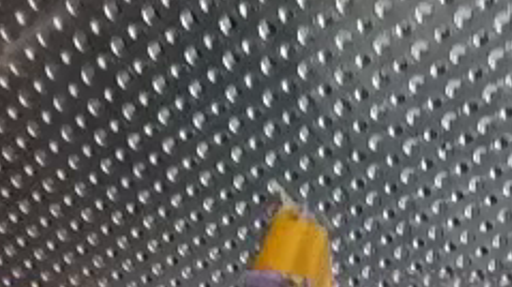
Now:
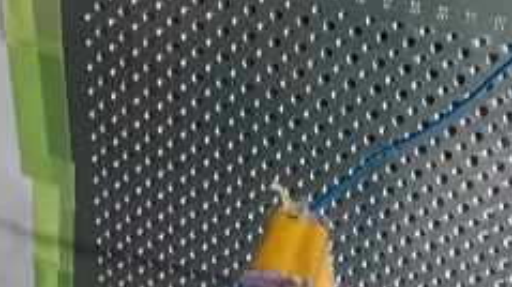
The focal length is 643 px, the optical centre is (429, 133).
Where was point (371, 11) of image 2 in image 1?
out of view
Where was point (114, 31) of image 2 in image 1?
out of view
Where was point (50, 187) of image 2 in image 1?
out of view
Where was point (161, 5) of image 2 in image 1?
out of view
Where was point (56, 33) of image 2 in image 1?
out of view
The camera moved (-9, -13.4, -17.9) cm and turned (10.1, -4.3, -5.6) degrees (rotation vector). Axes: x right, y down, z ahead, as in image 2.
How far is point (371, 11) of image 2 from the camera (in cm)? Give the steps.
In image 1: out of view, so can't triangulate
Depth by eye ≈ 45.4 cm
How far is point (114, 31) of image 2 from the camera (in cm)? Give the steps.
In image 1: out of view, so can't triangulate
Depth by eye ≈ 49.7 cm
